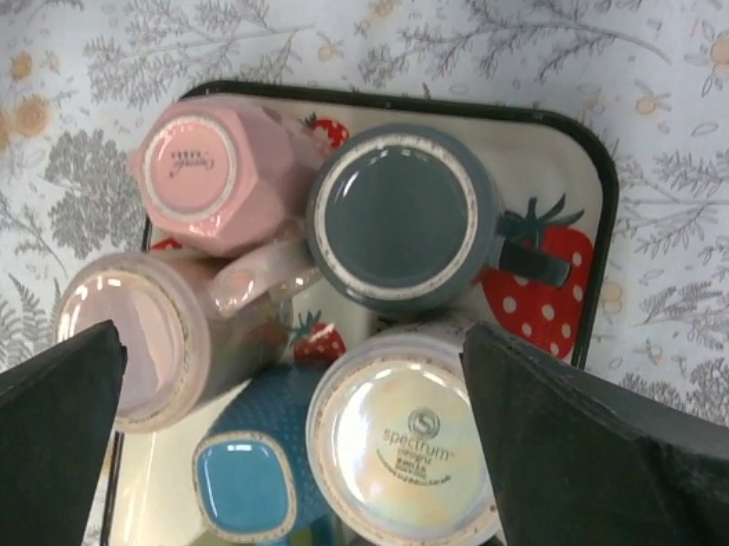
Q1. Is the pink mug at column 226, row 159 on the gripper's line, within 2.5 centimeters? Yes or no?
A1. No

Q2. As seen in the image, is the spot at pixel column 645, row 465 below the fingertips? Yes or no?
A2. Yes

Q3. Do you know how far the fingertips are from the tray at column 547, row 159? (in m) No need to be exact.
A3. ~0.22 meters

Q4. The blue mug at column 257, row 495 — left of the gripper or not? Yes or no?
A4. Yes

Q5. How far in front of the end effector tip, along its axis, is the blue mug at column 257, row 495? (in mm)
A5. ~8 millimeters

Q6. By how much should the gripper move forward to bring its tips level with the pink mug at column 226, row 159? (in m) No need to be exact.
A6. ~0.12 meters

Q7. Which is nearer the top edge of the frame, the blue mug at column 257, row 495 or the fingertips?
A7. The fingertips

